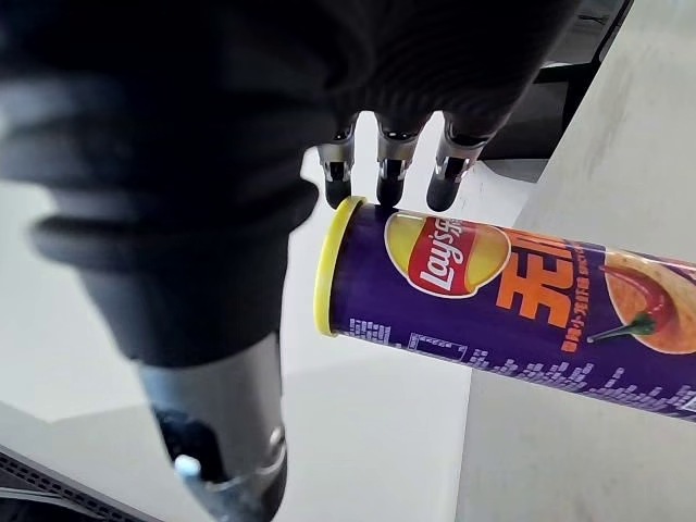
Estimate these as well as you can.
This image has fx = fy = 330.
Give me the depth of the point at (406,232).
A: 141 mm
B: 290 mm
A
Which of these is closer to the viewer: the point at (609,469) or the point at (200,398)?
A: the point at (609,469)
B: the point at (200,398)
B
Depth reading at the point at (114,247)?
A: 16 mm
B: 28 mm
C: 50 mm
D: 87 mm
C
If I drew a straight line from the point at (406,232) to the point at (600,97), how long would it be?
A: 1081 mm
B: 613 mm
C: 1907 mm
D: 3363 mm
B
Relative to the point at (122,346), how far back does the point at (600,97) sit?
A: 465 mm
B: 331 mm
A
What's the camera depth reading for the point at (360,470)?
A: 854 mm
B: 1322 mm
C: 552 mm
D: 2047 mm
C
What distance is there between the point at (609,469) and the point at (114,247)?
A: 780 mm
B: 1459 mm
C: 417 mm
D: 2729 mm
C
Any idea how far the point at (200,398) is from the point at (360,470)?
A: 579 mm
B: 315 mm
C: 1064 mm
A
